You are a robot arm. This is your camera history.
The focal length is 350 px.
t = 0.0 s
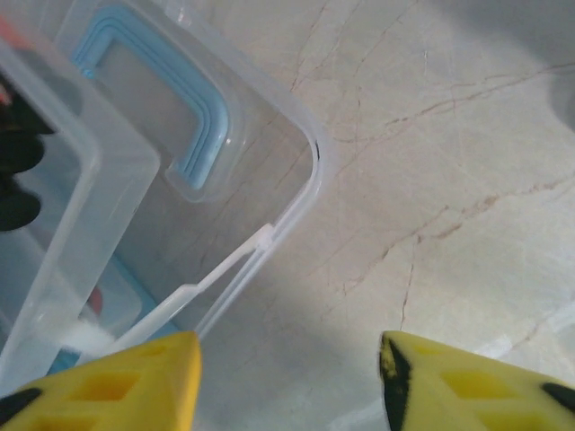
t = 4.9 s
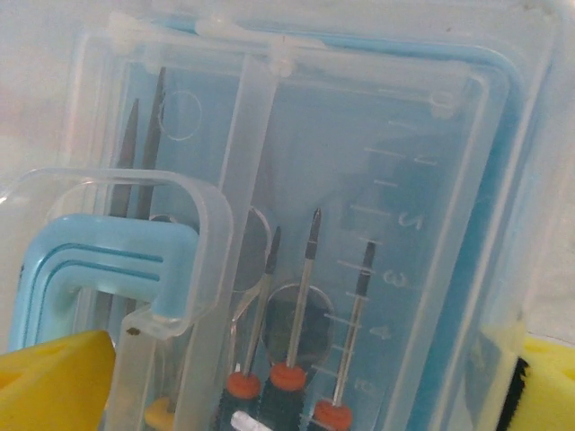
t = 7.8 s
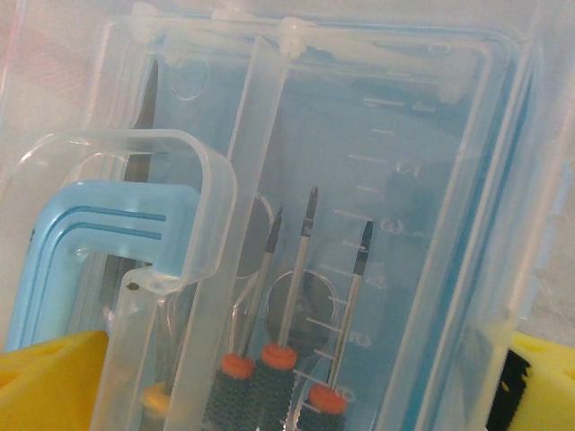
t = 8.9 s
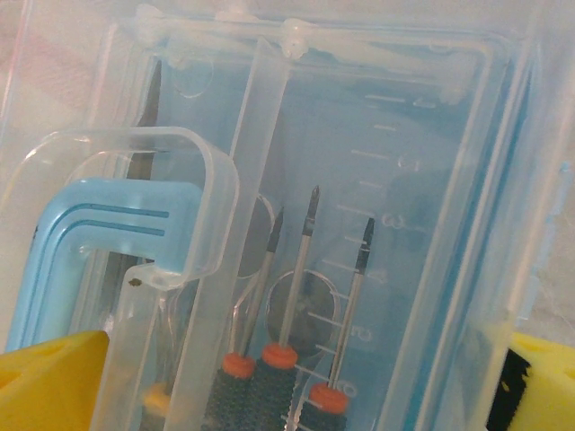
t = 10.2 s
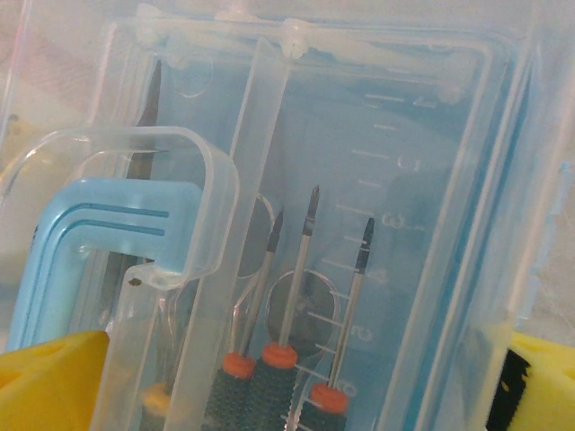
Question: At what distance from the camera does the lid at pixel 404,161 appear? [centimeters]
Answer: approx. 17.6 centimeters

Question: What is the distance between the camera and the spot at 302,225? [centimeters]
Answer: approx. 19.1 centimeters

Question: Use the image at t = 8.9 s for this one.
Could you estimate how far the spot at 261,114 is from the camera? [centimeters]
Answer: approx. 20.7 centimeters

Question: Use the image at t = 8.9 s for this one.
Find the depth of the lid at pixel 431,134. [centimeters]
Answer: approx. 17.2 centimeters

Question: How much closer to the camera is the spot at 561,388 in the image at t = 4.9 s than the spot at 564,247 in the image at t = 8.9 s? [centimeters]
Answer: 8.9 centimeters

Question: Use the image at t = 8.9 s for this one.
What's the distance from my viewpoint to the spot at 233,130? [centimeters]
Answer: approx. 21.4 centimeters

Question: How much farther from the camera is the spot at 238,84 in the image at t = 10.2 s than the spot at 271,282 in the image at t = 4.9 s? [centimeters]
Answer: 3.7 centimeters

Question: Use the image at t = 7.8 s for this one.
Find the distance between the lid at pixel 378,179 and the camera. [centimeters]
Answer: approx. 18.5 centimeters

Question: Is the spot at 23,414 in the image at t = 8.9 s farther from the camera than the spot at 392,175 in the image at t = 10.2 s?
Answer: no

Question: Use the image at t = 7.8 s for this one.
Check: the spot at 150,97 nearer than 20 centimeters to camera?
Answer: no

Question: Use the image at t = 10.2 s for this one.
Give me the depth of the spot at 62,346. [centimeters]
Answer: approx. 8.1 centimeters

